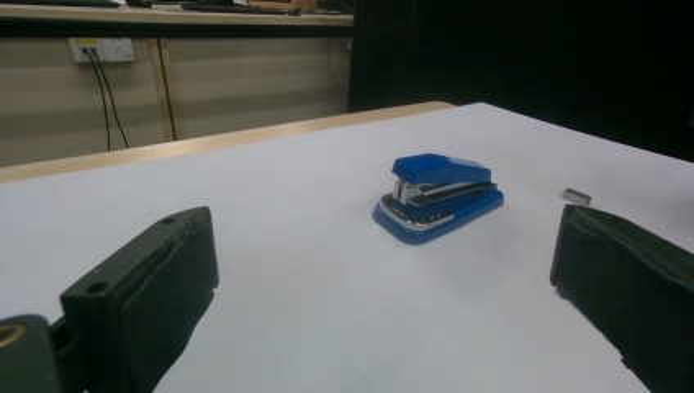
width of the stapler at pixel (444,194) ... 3 inches.
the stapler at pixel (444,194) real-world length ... 4 inches.
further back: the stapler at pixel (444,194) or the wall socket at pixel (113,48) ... The wall socket.
